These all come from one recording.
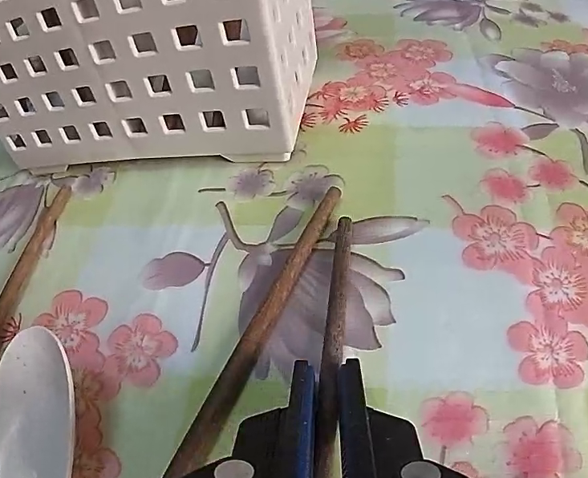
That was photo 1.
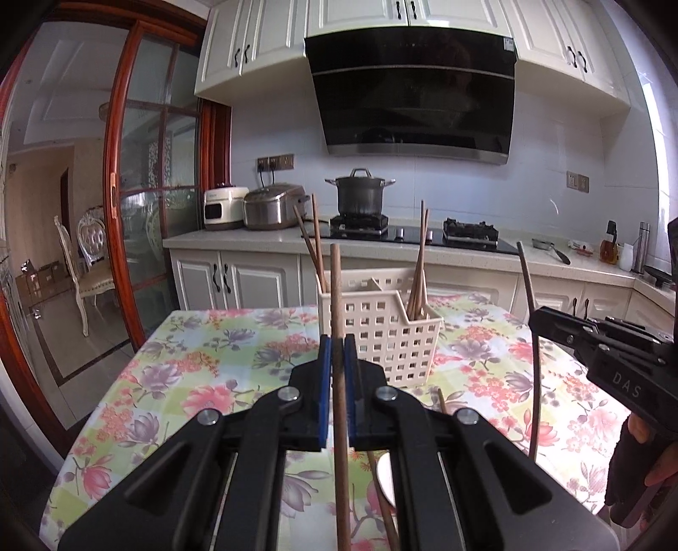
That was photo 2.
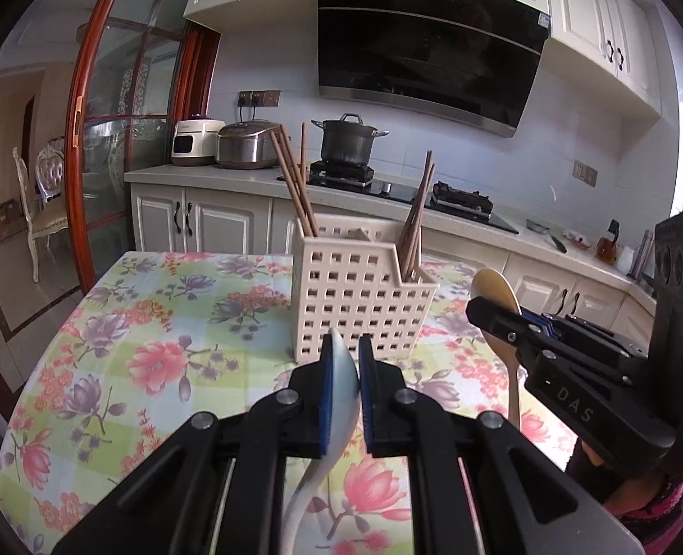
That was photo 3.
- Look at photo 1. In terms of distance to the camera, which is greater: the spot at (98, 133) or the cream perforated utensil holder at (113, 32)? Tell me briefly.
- The spot at (98, 133) is farther.
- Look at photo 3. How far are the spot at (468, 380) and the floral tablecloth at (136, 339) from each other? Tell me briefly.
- Best guess: 16.4 inches.
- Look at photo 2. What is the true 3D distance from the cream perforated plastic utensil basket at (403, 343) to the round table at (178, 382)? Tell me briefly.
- Roughly 13.0 inches in a straight line.
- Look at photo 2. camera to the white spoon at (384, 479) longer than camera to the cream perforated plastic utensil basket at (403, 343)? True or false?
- False.
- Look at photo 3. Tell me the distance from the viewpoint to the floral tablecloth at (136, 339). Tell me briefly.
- Its depth is about 10.6 inches.
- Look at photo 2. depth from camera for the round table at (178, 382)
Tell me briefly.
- The depth is 12.6 inches.
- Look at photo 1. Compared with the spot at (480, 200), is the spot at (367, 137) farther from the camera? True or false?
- True.
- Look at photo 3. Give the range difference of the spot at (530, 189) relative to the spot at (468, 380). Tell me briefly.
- 31.2 inches behind.
